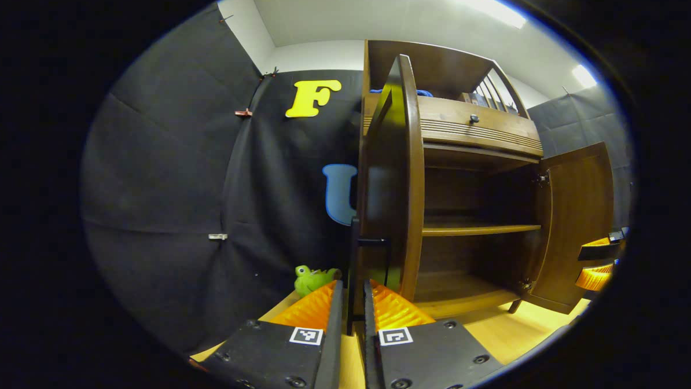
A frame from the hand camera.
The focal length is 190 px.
Depth-wise, which is further back, the point at (276, 87) or the point at (481, 103)? Answer: The point at (276, 87)
Camera-to-point at (241, 111) range? Answer: ~77.0 cm
I'd like the distance from the camera to the point at (455, 315). Answer: ~34.0 cm
Depth of the point at (494, 248) from the viewer? Answer: ~55.7 cm
Quick one: depth of the point at (254, 84)? Answer: ~82.3 cm
distance the point at (455, 315) and the point at (481, 103) Answer: ~95.5 cm
need distance the point at (276, 87) to the point at (241, 111) Answer: ~29.4 cm
